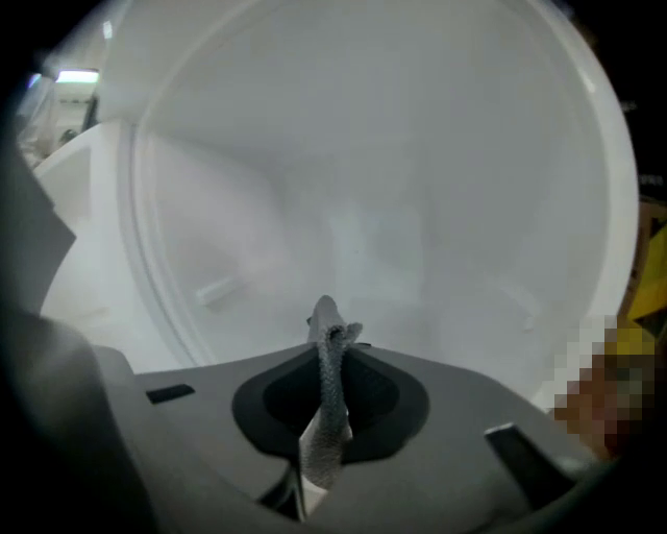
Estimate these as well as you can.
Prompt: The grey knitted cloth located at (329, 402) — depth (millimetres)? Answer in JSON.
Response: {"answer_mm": 85}

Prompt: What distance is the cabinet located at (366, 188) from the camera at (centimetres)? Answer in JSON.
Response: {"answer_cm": 17.5}

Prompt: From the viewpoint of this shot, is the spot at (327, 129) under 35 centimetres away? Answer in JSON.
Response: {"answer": true}

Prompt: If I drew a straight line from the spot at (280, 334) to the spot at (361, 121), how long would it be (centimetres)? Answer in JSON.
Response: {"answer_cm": 32.3}

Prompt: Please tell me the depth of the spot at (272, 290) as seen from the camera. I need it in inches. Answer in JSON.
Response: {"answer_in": 9.1}

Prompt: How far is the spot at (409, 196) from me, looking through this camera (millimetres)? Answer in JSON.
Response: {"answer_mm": 167}

